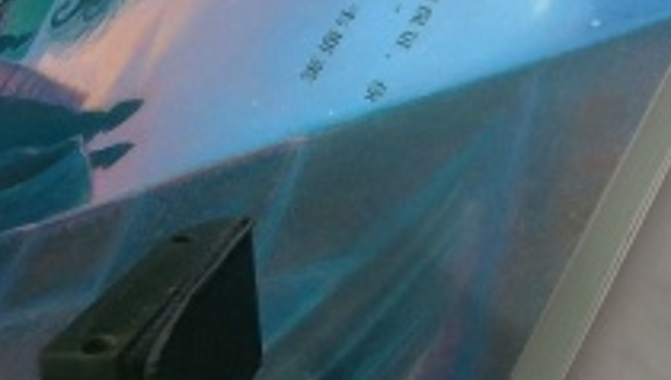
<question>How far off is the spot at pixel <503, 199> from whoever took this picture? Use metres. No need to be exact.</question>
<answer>I'd say 0.11 m.</answer>
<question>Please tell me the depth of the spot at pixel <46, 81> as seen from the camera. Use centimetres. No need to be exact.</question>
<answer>About 22 cm.</answer>
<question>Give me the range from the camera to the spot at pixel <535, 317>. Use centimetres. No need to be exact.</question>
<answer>About 9 cm from the camera.</answer>
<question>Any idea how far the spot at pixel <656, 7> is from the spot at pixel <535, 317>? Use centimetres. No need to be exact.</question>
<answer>6 cm or so.</answer>
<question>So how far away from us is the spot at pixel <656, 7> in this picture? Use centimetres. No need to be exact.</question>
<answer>Approximately 11 cm.</answer>
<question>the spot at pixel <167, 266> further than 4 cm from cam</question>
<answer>Yes.</answer>
